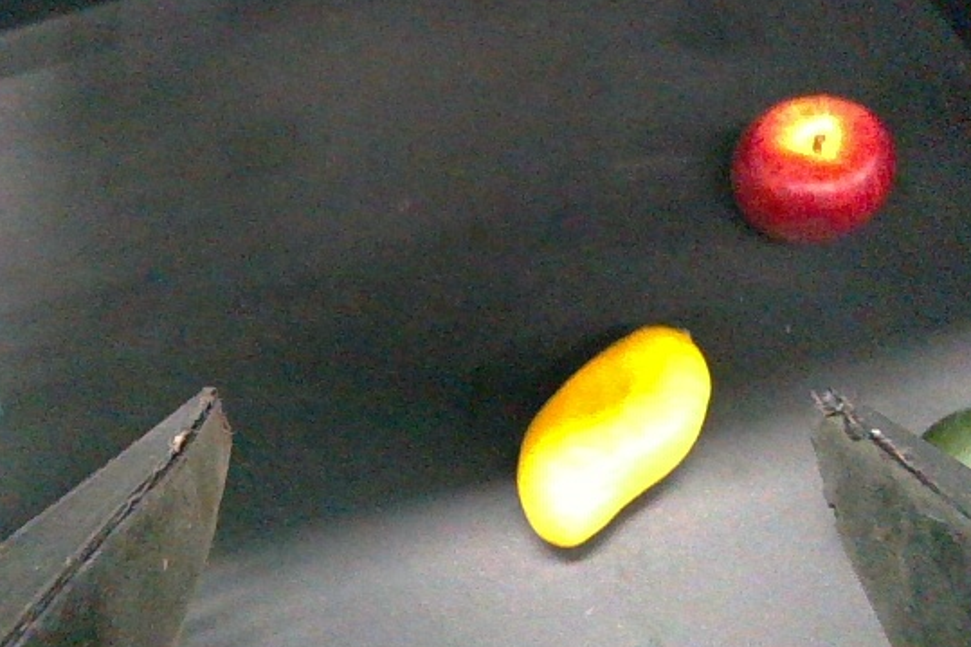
Laterally, the red apple lies away from the gripper tips by 184 mm right.
Counting only the direction the gripper points, the red apple is ahead of the jaw tips by 275 mm.
